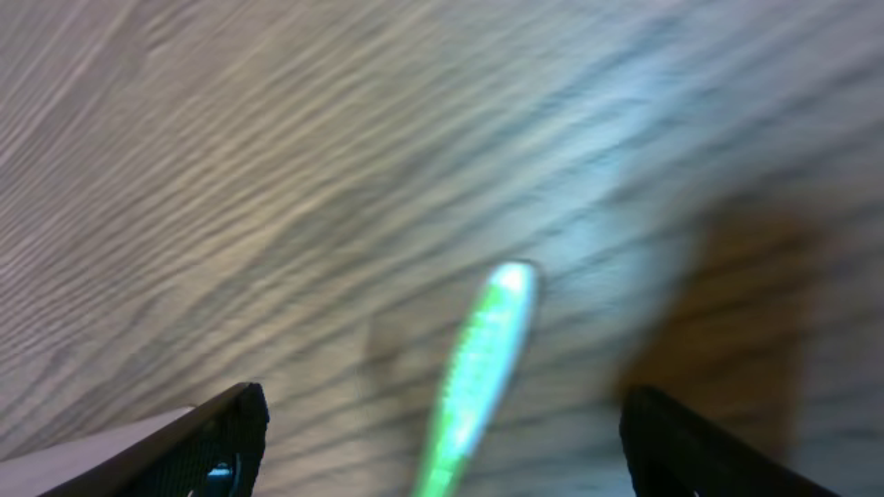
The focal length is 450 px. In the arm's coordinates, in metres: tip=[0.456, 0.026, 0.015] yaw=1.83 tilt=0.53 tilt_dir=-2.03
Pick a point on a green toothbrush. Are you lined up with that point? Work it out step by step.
Green toothbrush: pixel (495, 326)
Where the gripper would land: (474, 373)
Error right in the image ≈ 0.006 m
Error up in the image ≈ 0.014 m
Image right, in the arm's axes = (cos(yaw), sin(yaw)) = (cos(1.83), sin(1.83)) = (-0.256, 0.967)
Image up, in the arm's axes = (-sin(yaw), cos(yaw)) = (-0.967, -0.256)
Move = error right × image right + error up × image up = 0.006 × (-0.256, 0.967) + 0.014 × (-0.967, -0.256) = (-0.015, 0.002) m
Goal = tip + move = (0.456, 0.026) + (-0.015, 0.002) = (0.441, 0.028) m
Length of the move = √((-0.015)² + 0.002²) = 0.015 m
Lined up (within 0.02 m)? 0.015 < 0.02, so yes
